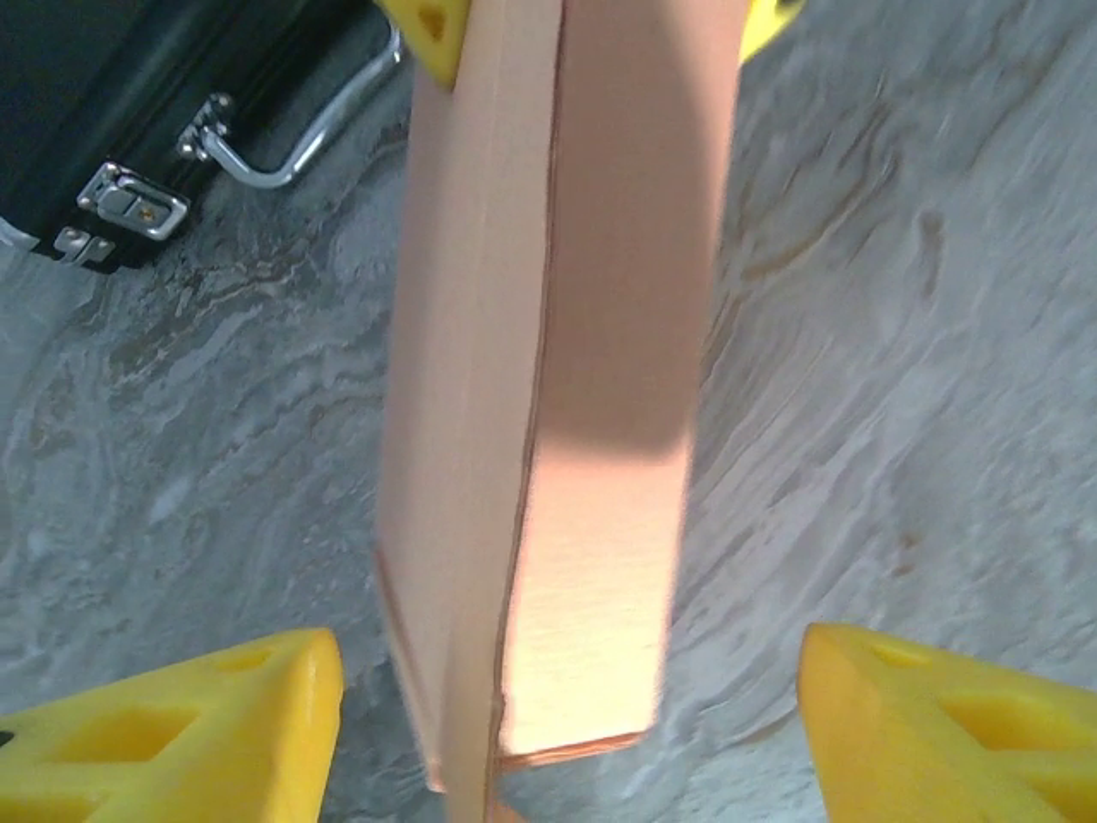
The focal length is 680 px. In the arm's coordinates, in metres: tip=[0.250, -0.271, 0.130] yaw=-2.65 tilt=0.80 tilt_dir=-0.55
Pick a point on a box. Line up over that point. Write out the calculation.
Box: at (566, 343)
Spot straight below the gripper: (607, 654)
Error right in the picture ≈ 0.003 m
Error up in the picture ≈ 0.045 m
Picture right, in the arm's axes = (cos(yaw), sin(yaw)) = (cos(-2.65), sin(-2.65)) = (-0.882, -0.472)
Picture up, in the arm's axes = (-sin(yaw), cos(yaw)) = (0.472, -0.882)
Move = error right · picture right + error up · picture up = 0.003 · (-0.882, -0.472) + 0.045 · (0.472, -0.882) = (0.019, -0.041) m
New position = tip + move = (0.250, -0.271) + (0.019, -0.041) = (0.269, -0.312) m
Distance to move = √(0.019² + (-0.041)²) = 0.045 m
Lined up to begin with (within 0.02 m)? 0.045 ≥ 0.02, so no
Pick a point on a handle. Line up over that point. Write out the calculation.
Handle: at (314, 144)
Spot straight below the gripper: (607, 654)
Error right in the picture ≈ -0.168 m
Error up in the picture ≈ 0.191 m
Picture right, in the arm's axes = (cos(yaw), sin(yaw)) = (cos(-2.65), sin(-2.65)) = (-0.882, -0.472)
Picture up, in the arm's axes = (-sin(yaw), cos(yaw)) = (0.472, -0.882)
Move = error right · picture right + error up · picture up = -0.168 · (-0.882, -0.472) + 0.191 · (0.472, -0.882) = (0.238, -0.089) m
New position = tip + move = (0.250, -0.271) + (0.238, -0.089) = (0.488, -0.360) m
Distance to move = √(0.238² + (-0.089)²) = 0.254 m
Lined up to begin with (within 0.02 m)? 0.254 ≥ 0.02, so no
